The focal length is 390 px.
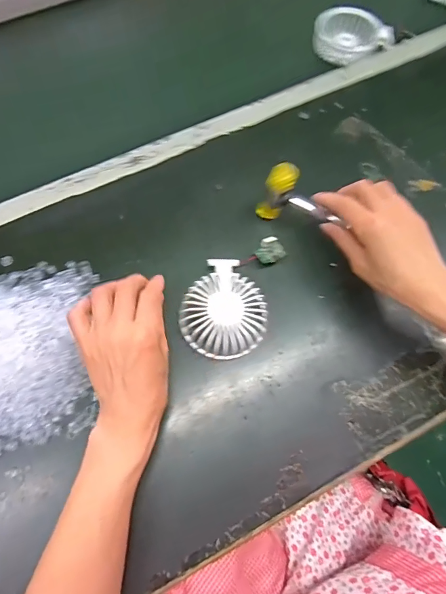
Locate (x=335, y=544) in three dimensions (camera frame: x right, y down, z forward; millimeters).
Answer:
(110, 243, 386)

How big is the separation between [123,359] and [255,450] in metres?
0.16

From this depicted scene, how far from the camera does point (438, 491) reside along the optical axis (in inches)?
40.40

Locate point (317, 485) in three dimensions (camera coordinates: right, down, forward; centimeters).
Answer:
(8.6, 17.3, 36.2)

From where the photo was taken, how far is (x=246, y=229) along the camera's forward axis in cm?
45.1

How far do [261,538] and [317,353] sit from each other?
189 mm

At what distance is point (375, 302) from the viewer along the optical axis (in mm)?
425

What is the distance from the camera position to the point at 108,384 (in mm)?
312

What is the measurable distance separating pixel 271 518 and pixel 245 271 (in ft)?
0.79

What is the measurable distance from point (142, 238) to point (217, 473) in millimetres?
263

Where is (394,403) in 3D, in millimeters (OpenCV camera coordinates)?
(169, 105, 393)

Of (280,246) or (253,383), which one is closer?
(253,383)

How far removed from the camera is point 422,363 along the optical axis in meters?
0.41

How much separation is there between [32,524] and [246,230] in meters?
0.36

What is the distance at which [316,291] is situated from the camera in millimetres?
428

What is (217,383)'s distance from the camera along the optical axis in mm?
388

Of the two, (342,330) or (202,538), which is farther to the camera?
(342,330)

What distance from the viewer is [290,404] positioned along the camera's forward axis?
38.4cm

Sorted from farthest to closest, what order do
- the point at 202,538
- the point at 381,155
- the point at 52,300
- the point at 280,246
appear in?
1. the point at 381,155
2. the point at 280,246
3. the point at 52,300
4. the point at 202,538

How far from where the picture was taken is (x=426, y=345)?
0.42m

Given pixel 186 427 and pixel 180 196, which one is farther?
pixel 180 196

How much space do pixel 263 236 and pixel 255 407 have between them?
0.19m

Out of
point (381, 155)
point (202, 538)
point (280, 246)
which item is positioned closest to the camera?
point (202, 538)
